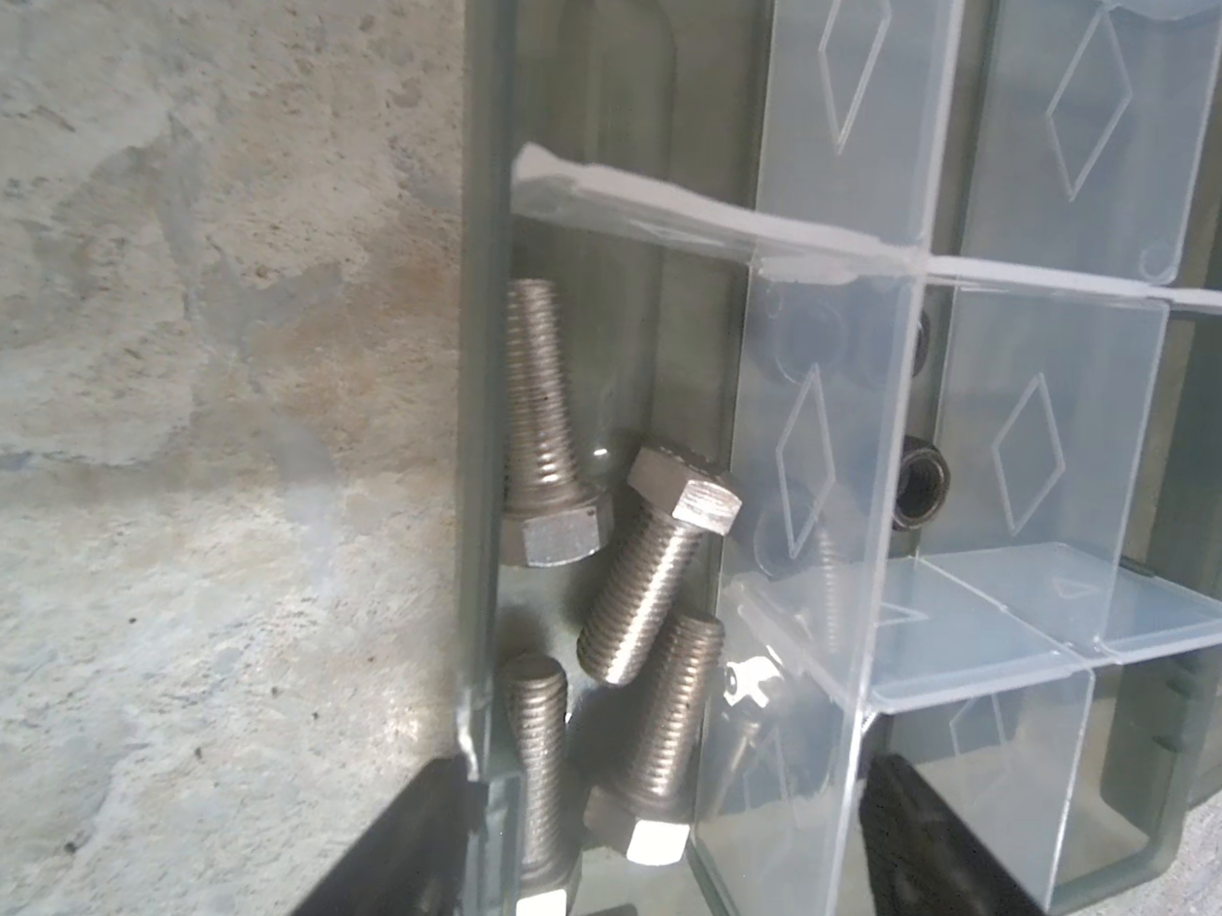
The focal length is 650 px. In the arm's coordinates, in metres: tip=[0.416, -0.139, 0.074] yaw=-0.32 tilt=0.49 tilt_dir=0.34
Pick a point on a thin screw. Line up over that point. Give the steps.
Thin screw: at (535, 675)
Spot straight below the gripper: (567, 600)
Gap right in the image ≈ -0.010 m
Gap up in the image ≈ -0.009 m
Image right, in the arm's axes = (cos(yaw), sin(yaw)) = (cos(-0.32), sin(-0.32)) = (0.949, -0.315)
Image up, in the arm's axes = (-sin(yaw), cos(yaw)) = (0.315, 0.949)
Move = gap right × image right + gap up × image up = -0.010 × (0.949, -0.315) + (-0.009) × (0.315, 0.949) = (-0.012, -0.005) m
Target = tip + move = (0.416, -0.139) + (-0.012, -0.005) = (0.404, -0.144) m
Distance to move = √((-0.012)² + (-0.005)²) = 0.013 m
Lined up before moving (within 0.02 m)? 0.013 < 0.02, so yes
